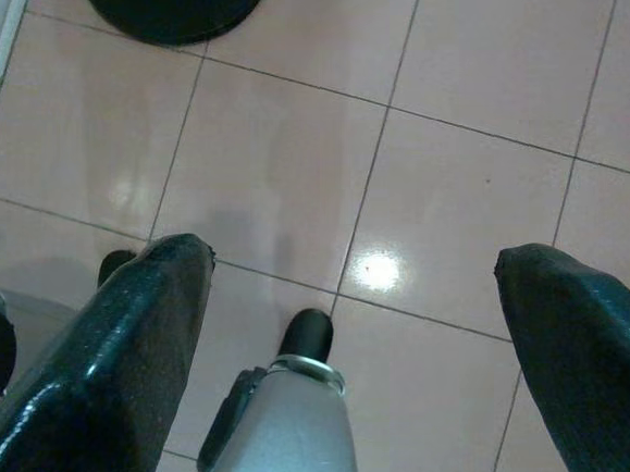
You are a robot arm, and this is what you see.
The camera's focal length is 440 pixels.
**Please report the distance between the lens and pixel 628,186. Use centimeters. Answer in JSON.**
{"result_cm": 67.3}

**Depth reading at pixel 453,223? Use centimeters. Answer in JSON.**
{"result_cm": 67.1}

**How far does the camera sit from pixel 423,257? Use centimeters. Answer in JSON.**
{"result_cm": 66.8}

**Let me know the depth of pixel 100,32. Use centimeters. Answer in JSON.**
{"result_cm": 69.0}

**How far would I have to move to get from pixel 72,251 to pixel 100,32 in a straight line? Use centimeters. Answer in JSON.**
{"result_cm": 34.5}

